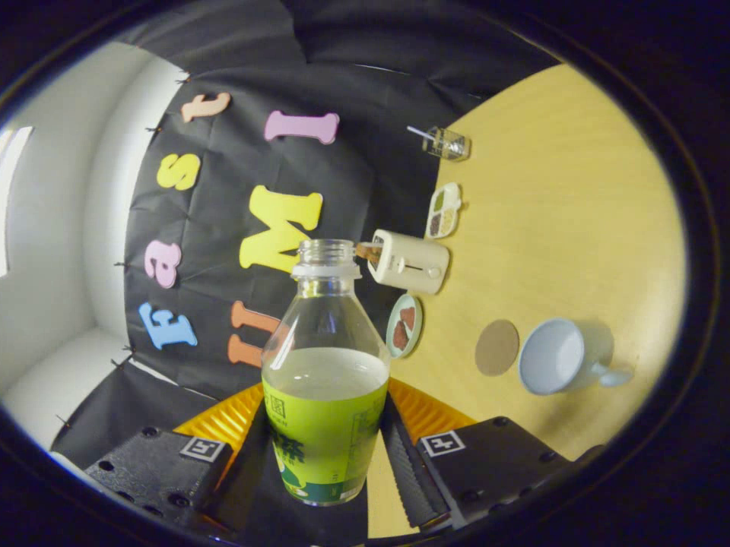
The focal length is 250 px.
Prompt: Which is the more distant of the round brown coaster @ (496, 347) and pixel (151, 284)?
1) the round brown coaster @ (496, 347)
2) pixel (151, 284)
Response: 2) pixel (151, 284)

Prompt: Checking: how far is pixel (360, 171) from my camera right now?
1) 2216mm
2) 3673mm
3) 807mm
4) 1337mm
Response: 3) 807mm

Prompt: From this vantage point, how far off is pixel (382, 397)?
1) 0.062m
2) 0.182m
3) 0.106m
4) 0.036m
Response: 3) 0.106m

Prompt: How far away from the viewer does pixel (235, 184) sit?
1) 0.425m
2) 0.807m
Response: 2) 0.807m

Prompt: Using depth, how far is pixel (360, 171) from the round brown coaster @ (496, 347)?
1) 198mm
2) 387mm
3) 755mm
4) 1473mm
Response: 3) 755mm

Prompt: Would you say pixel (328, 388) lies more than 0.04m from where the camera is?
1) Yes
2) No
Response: 1) Yes

